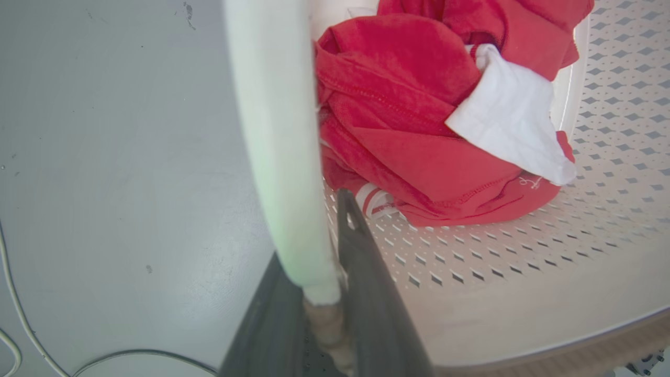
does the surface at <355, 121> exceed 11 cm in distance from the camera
yes
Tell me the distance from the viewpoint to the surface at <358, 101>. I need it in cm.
Somewhere near 21.2 cm.
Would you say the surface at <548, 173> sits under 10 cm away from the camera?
no
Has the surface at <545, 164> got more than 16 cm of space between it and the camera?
yes
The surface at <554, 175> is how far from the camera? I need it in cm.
That's 21.9 cm.
